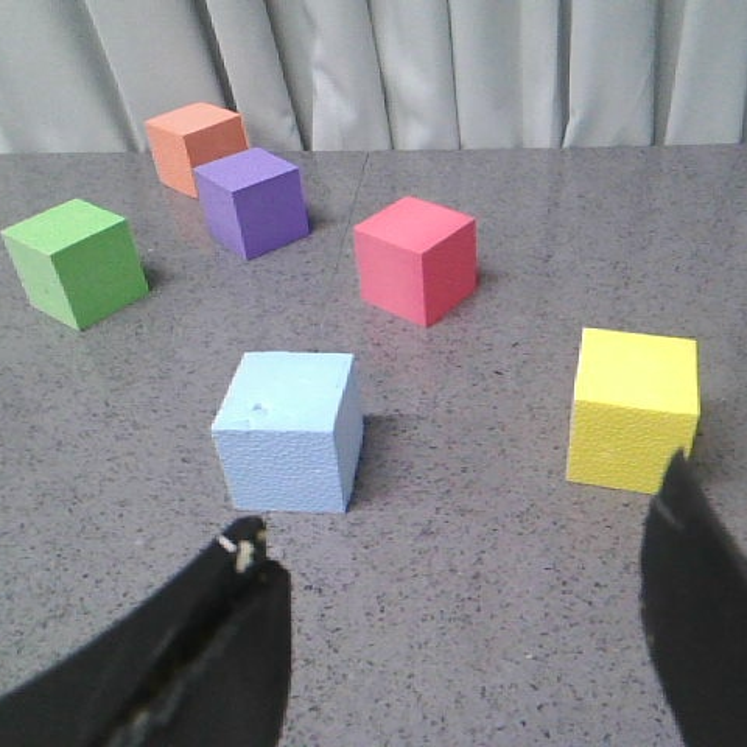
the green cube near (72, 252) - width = 8.4 centimetres.
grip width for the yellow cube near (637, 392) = 5.9 centimetres.
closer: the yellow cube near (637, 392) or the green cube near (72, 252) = The yellow cube.
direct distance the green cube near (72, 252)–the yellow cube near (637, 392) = 37.8 centimetres.
